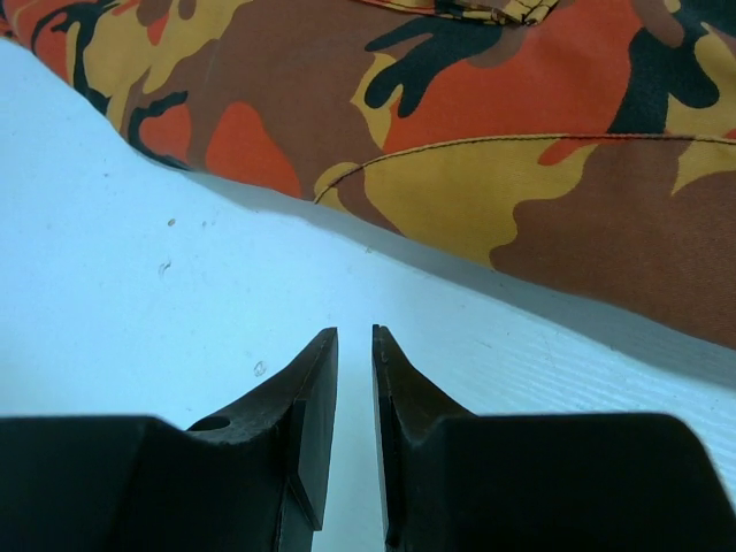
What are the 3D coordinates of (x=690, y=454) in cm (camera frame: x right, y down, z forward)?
(2.3, 1.3, 3.3)

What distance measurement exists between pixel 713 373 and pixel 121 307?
0.29 m

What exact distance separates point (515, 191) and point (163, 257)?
0.664 ft

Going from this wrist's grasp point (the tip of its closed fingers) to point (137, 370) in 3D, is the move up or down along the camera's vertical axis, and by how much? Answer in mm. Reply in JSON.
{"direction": "down", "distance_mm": 33}

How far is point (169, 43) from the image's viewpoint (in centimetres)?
26.0

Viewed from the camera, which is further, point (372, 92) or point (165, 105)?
point (165, 105)

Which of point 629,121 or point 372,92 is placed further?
point 372,92

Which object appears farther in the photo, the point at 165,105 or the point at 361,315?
the point at 165,105

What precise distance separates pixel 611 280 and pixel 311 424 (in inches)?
4.52

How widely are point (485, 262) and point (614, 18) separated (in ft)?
0.32

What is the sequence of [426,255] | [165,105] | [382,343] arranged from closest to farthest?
[382,343] → [426,255] → [165,105]

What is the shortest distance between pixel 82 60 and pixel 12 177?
3.95 inches

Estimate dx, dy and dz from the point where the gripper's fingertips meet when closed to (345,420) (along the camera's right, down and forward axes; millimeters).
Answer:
(-6, 46, 62)

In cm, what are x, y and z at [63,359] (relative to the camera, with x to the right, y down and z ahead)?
(-18.8, 4.9, 27.6)

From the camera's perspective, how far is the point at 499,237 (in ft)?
0.54

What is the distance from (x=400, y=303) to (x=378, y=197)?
5.3cm

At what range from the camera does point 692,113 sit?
0.14 metres

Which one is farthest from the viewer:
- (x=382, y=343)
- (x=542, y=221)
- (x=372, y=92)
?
(x=372, y=92)

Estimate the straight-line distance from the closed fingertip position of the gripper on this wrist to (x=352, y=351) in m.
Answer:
0.07

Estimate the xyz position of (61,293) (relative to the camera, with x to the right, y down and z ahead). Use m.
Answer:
(-0.197, 0.009, 0.287)

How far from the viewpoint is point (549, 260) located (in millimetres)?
159

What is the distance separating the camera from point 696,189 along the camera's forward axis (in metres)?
0.14

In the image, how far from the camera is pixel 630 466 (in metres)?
0.03

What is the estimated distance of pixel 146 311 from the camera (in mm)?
261

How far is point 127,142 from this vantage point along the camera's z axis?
28.0cm

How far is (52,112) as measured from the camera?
324mm

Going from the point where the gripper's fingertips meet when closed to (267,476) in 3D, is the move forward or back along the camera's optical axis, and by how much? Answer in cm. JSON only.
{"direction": "back", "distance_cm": 9.7}
